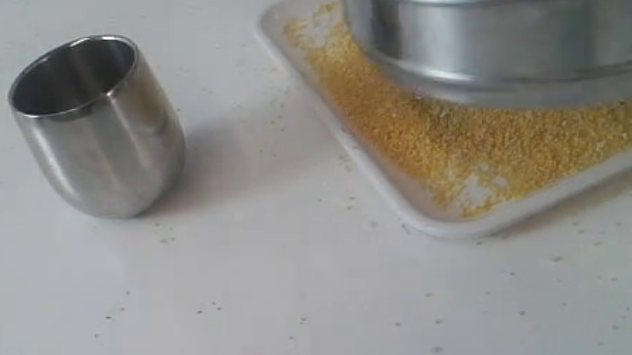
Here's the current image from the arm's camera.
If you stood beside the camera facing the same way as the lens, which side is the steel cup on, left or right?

left

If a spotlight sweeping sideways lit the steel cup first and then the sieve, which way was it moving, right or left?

right

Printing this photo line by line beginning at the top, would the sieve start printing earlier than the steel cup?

yes

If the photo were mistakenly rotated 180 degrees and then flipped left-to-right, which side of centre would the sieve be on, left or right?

right

